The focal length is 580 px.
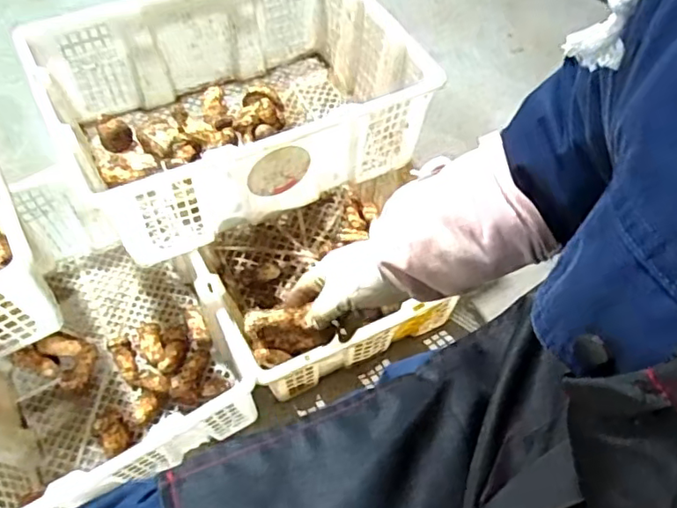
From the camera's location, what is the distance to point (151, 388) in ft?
2.77

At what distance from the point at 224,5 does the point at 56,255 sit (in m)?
0.50

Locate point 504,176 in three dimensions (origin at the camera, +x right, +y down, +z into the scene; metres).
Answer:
(0.125, -0.057, 0.426)

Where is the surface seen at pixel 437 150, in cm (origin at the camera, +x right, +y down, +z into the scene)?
(20.2, -20.8, 115.7)

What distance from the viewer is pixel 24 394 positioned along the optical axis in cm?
88.9

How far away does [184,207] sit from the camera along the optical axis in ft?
2.38

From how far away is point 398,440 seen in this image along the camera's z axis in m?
0.33

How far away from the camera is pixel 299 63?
1.04 meters

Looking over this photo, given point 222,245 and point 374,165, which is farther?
point 222,245

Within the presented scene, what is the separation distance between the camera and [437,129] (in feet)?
3.80

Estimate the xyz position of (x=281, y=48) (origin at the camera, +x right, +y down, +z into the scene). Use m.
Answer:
(-0.097, -0.355, 1.012)

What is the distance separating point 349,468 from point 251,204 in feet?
1.75

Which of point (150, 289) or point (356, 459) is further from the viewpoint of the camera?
point (150, 289)

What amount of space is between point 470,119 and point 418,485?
98.8 cm

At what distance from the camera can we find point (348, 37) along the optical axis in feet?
3.10

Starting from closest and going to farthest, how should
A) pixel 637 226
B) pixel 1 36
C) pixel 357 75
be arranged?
pixel 637 226, pixel 357 75, pixel 1 36

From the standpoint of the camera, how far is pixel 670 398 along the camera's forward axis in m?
0.15

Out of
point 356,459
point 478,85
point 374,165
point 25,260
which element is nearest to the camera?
point 356,459

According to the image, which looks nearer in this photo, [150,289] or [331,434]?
[331,434]

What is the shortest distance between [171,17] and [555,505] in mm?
868

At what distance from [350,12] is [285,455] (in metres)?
0.76

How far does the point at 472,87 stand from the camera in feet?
4.05

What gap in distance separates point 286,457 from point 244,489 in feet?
0.09
